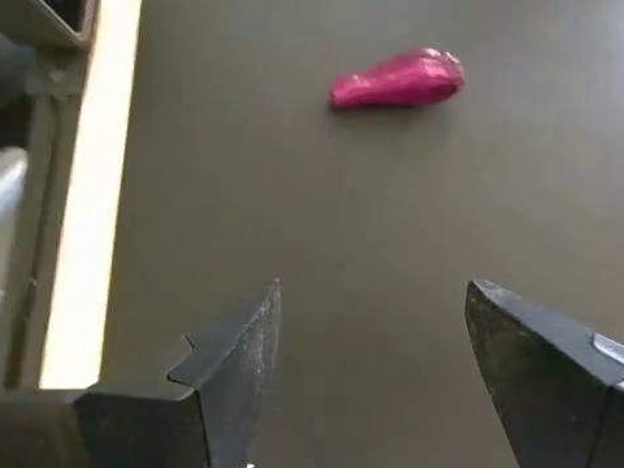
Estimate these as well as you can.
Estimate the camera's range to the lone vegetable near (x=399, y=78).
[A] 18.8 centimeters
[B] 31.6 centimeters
A
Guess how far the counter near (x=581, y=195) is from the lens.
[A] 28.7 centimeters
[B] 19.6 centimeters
B
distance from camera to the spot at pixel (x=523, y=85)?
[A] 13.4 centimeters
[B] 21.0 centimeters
B
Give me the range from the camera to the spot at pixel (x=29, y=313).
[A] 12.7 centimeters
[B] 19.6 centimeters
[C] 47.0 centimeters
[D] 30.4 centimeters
B
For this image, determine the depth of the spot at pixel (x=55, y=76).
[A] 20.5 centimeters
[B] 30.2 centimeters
A
